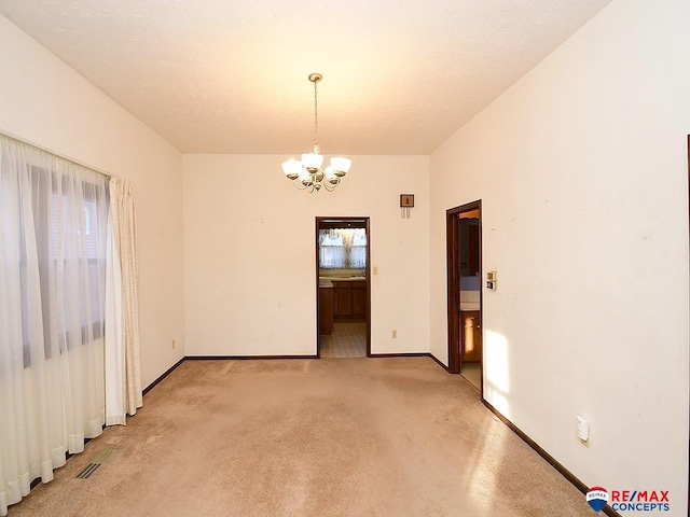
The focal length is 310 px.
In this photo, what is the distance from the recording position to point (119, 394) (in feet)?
8.90

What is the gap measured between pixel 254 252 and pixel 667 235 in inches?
163

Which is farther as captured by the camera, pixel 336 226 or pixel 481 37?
pixel 336 226

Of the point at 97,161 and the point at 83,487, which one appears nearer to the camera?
the point at 83,487

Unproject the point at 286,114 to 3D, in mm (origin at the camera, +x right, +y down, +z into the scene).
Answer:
(-593, -1453, 3127)

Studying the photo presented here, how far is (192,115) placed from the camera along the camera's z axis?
3.15 meters

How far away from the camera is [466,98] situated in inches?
111

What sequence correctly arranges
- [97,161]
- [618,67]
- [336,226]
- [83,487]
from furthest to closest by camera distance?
[336,226], [97,161], [83,487], [618,67]

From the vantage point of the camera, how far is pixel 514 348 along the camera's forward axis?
8.63 ft

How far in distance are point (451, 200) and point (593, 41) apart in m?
2.10

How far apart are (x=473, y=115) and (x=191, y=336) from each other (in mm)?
4556

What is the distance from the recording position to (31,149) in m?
2.04

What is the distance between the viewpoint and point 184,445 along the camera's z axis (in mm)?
2438

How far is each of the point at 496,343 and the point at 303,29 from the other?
2942mm

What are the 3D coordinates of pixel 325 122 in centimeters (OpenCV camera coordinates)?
(-21, -146, 332)

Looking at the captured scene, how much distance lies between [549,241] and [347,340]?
3935 mm

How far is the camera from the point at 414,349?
462 cm

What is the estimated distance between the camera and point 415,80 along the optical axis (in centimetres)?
250

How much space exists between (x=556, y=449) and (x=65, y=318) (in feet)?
11.9

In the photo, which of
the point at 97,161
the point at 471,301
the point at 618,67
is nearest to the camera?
the point at 618,67

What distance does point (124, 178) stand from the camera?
2988 mm

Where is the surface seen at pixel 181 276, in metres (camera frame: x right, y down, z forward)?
(-2.29, 0.25, 4.34)

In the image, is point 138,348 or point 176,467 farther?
point 138,348
